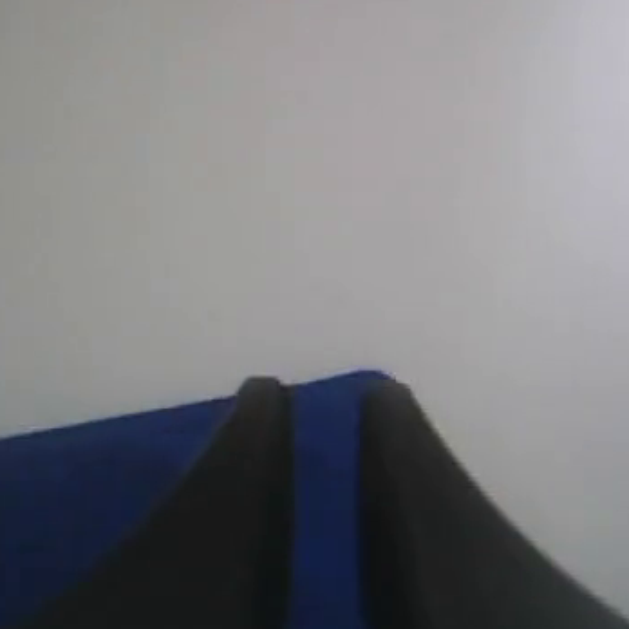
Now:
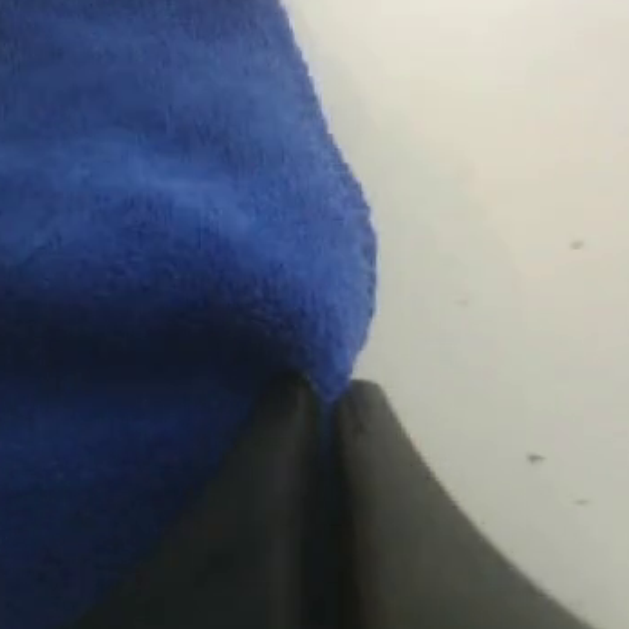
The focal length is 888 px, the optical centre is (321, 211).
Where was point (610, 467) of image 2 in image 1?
out of view
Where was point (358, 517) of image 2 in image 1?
on the gripper
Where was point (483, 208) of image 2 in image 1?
out of view
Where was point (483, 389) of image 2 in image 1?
out of view
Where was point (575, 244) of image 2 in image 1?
out of view
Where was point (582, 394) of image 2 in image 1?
out of view
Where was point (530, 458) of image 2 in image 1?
out of view
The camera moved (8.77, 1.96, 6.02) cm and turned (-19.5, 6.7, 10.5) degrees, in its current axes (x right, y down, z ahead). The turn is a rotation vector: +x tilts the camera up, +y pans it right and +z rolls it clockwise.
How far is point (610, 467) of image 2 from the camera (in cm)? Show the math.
Match in image 1: out of view, so can't triangulate
Depth by eye ≈ 15.3 cm
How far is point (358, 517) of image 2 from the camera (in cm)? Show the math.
Match in image 1: it moves with the camera, so can't triangulate
Depth by eye ≈ 8.3 cm
